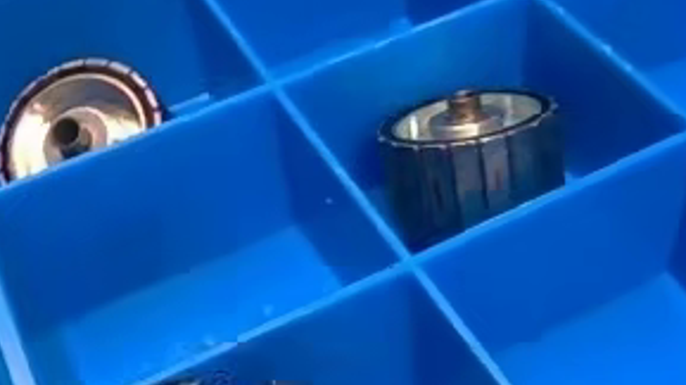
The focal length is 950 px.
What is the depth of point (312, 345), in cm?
14.3
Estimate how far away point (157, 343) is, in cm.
17.6
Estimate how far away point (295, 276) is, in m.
0.184
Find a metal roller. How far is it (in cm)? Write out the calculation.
Pixel: (471, 155)
Opposite edges: (391, 185), (560, 129)
Size in the image = sqrt((560 - 391)^2 + (185 - 129)^2) = 178 px
Actual size: about 3.3 cm
Distance from the camera = focal length * actual size / size in the image = 950 * 3.3 / 178 = 17.6 cm
